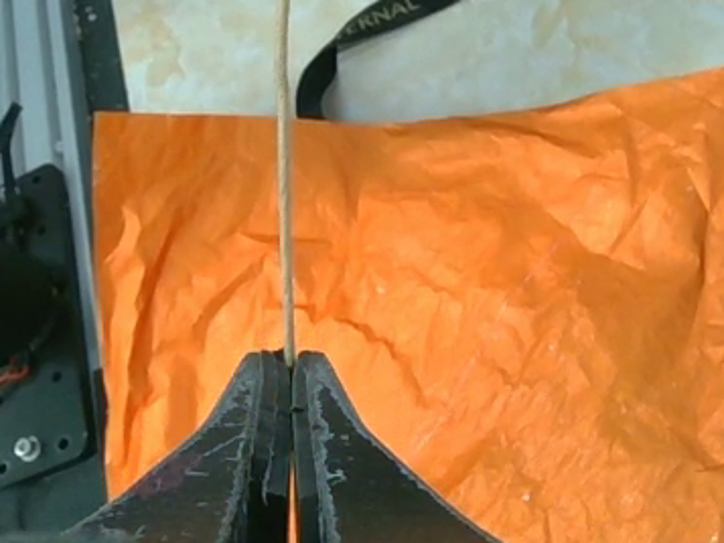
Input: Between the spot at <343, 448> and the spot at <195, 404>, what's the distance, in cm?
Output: roughly 34.8 cm
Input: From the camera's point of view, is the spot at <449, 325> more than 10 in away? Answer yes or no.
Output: yes
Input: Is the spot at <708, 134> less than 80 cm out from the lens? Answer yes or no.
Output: yes
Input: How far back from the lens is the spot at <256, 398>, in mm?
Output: roughly 117 mm
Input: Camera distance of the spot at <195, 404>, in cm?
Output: roughly 43.5 cm
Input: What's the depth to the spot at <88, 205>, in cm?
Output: roughly 53.0 cm
